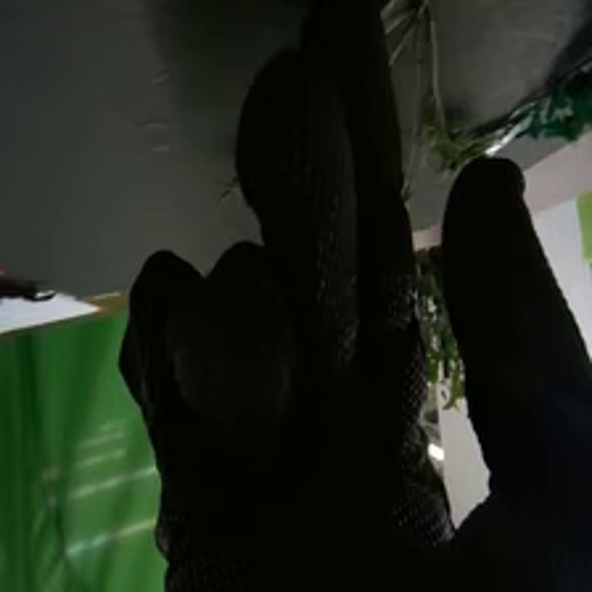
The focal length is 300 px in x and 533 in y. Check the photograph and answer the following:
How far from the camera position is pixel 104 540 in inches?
44.98

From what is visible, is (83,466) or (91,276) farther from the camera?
(83,466)

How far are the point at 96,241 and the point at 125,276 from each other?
77 millimetres

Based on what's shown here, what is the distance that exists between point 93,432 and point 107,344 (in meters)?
0.195

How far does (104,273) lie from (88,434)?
3.756 ft

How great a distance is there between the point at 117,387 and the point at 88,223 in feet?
3.896

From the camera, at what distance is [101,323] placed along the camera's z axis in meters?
1.182

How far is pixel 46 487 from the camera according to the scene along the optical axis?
1.102 metres

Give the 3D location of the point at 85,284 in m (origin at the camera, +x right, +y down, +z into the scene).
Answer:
(-0.193, -0.005, 0.269)

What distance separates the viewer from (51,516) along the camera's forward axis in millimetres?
1100

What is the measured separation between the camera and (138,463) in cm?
119.1

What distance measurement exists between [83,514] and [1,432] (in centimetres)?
32.3

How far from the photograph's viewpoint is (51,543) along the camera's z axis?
109.4 cm

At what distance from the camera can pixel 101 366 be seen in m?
1.176

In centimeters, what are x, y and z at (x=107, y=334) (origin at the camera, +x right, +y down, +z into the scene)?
(-76.7, 9.1, 118.5)

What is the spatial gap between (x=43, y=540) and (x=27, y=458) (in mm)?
179

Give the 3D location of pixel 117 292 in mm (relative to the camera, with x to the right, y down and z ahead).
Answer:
(-194, -1, 318)

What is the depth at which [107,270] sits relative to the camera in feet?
0.840

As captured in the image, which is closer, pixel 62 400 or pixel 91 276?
pixel 91 276

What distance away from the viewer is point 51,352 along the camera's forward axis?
1137mm
